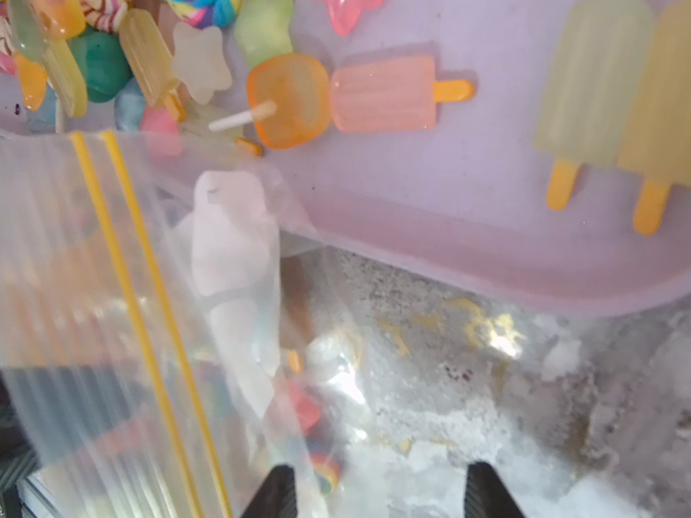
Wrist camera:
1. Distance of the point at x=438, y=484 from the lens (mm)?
About 128 millimetres
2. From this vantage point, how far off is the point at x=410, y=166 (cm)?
About 10.6 centimetres
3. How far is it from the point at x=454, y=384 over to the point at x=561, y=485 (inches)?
About 1.2 inches
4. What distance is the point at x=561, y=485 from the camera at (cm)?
About 10.6 centimetres
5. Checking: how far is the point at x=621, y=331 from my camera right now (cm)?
About 9.0 centimetres
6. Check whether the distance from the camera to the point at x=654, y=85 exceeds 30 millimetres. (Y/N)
Y
